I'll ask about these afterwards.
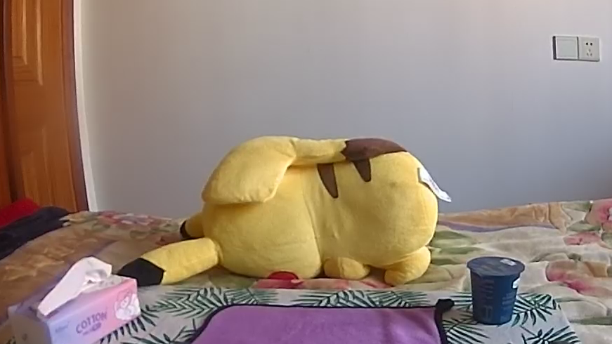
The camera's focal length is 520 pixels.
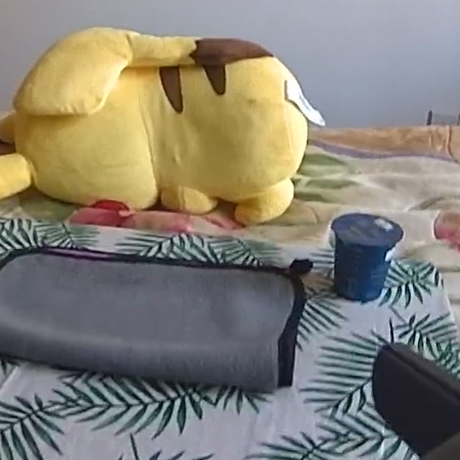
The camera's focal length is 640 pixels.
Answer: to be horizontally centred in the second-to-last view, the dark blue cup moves left.
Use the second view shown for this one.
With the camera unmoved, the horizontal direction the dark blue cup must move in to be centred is left.
